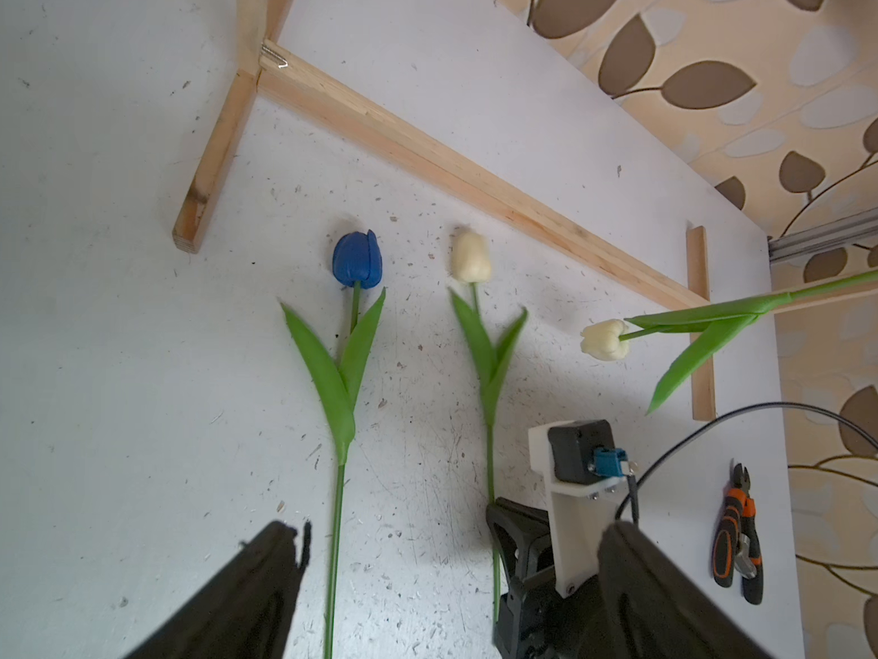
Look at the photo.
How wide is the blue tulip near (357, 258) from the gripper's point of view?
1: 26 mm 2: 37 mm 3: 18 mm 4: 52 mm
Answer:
2
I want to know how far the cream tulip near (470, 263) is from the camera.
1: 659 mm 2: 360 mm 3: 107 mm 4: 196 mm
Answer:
2
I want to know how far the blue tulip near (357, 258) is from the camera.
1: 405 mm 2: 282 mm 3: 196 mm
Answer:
2
